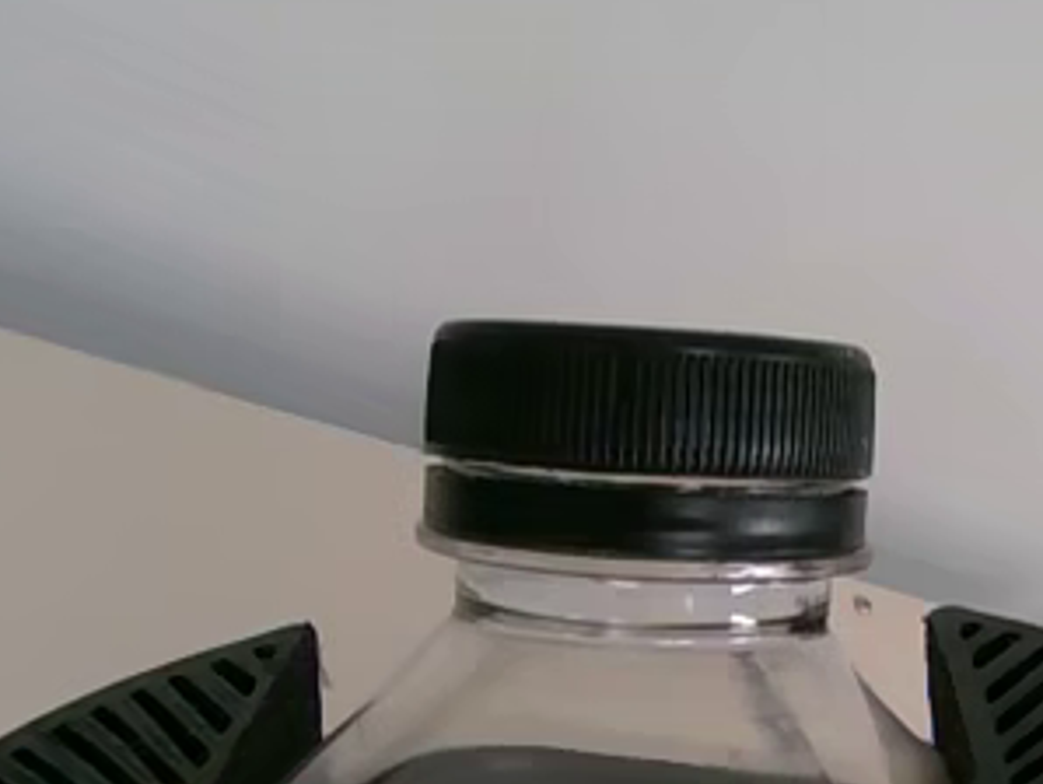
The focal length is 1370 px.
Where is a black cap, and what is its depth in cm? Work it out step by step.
Pixel: (694, 411)
Edge pixels: (642, 553), (655, 330)
Span in pixels = sqrt((655 - 642)^2 + (553 - 330)^2) = 223 px
True span: about 1.6 cm
Depth = focal length * true span / span in pixels = 1370 * 1.6 / 223 = 9.8 cm
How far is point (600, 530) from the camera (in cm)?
10.1
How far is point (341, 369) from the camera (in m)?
0.69
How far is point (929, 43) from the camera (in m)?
0.54
